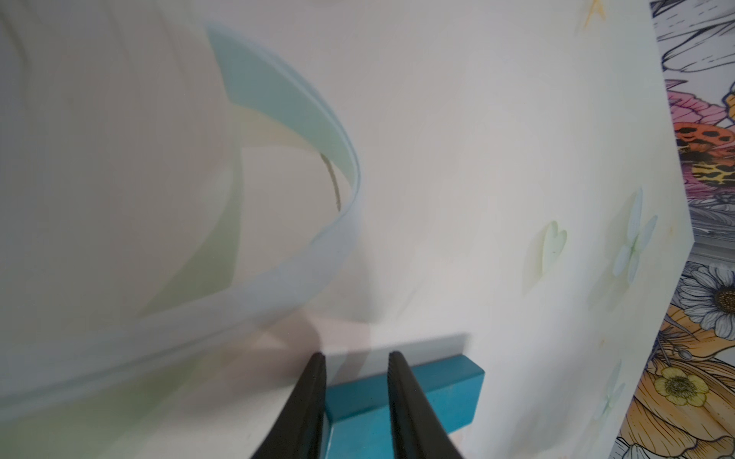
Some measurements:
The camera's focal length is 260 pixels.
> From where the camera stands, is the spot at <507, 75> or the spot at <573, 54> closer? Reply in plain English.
The closer one is the spot at <507, 75>.
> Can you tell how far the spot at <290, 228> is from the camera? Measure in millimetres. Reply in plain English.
Somewhere near 79mm.
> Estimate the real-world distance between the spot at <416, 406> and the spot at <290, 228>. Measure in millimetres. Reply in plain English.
They're about 59mm apart.
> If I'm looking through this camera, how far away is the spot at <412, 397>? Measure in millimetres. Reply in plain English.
Roughly 74mm from the viewpoint.
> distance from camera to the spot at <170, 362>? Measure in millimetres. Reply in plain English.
Depth: 70mm.
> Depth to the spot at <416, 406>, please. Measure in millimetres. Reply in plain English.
Maybe 71mm.
